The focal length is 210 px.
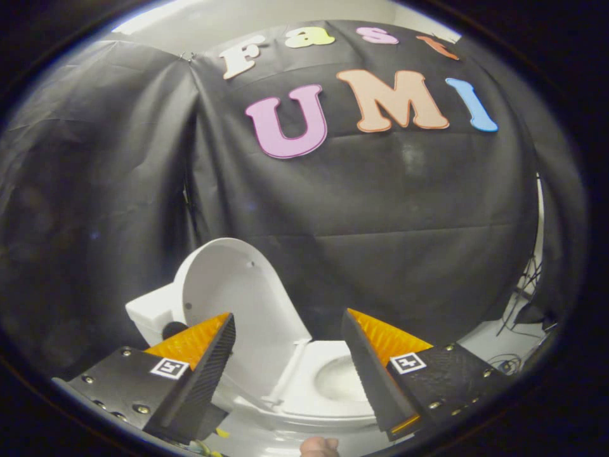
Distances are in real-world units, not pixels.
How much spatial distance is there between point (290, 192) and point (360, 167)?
0.27 metres

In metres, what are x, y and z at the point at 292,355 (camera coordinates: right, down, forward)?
(-0.025, 0.396, 0.467)

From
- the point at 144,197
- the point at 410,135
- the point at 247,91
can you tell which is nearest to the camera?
the point at 144,197

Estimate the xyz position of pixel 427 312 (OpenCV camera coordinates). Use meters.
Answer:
(0.489, 0.364, 0.644)

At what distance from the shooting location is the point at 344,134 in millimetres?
663

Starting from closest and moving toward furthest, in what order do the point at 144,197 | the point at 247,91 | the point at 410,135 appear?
the point at 144,197, the point at 410,135, the point at 247,91

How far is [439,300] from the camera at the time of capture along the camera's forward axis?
0.63 meters

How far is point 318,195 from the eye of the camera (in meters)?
0.73

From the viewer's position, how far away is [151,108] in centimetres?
53.4

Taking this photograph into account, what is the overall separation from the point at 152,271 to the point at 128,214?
0.748ft

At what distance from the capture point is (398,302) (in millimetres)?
682

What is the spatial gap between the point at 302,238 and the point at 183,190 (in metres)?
0.51

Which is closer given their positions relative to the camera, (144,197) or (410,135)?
(144,197)

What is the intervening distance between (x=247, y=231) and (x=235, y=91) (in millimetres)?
774

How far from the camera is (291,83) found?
65.8 cm

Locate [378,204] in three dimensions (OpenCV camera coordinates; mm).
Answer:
(252, -96, 674)

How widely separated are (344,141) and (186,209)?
0.65 metres

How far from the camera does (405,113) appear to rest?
57.2cm

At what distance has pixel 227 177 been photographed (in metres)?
0.78

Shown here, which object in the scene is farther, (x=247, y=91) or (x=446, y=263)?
(x=247, y=91)

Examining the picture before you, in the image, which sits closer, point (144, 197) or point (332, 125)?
point (144, 197)

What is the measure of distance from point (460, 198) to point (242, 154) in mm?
854

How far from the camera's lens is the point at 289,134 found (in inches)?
28.20
